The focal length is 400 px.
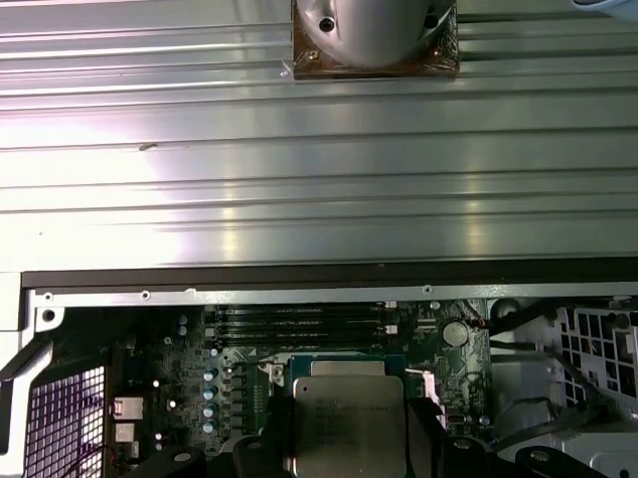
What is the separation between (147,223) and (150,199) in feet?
0.077

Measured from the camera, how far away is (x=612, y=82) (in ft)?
1.245

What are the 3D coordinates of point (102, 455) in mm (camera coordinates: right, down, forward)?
(-163, 163, 293)

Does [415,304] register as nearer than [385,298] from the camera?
No

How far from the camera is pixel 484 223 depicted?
37.1cm

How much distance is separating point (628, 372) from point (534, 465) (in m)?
0.218

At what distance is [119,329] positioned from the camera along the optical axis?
28.4cm

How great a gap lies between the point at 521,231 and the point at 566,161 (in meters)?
0.081

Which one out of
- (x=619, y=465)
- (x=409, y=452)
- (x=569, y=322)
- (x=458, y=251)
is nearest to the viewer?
(x=409, y=452)

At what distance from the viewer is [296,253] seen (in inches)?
14.69

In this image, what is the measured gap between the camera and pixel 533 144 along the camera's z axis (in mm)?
377

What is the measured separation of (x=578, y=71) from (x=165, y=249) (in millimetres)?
431

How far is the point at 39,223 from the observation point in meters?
0.386

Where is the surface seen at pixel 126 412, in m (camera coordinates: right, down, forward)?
(-0.149, 0.134, 0.304)

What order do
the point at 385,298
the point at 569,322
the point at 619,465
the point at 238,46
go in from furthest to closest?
the point at 238,46, the point at 569,322, the point at 619,465, the point at 385,298

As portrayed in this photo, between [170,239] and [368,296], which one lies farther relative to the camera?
[170,239]

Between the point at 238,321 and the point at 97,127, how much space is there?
0.801 ft

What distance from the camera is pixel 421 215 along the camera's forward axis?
1.225 feet

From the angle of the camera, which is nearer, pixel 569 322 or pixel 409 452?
pixel 409 452

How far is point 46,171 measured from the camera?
392mm

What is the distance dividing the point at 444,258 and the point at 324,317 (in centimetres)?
12.5

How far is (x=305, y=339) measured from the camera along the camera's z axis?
13.13 inches

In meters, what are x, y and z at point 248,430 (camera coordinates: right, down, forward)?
(-0.058, 0.158, 0.324)
